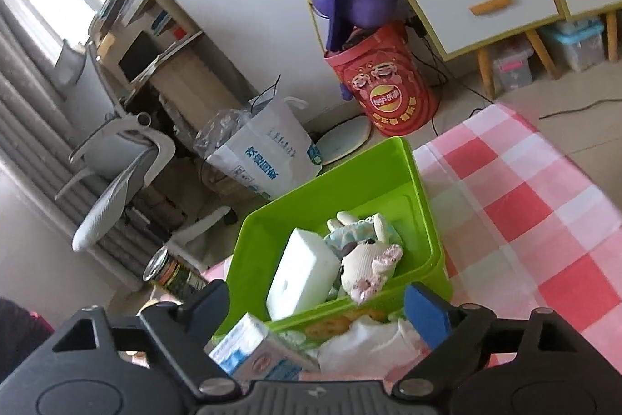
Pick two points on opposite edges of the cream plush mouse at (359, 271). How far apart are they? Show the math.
True span ~ 5.4 cm
Endpoints: (343, 289), (388, 240)
Span in the image = sqrt((388 - 343)**2 + (289 - 240)**2) = 67 px
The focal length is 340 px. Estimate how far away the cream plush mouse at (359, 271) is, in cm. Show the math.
Depth = focal length * true span / span in the image = 340 * 5.4 / 67 = 27.4 cm
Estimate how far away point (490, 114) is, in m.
0.398
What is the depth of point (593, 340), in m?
0.164
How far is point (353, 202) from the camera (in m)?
0.437
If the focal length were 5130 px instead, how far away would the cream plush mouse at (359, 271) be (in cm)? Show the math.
Depth = focal length * true span / span in the image = 5130 * 5.4 / 67 = 413.5 cm
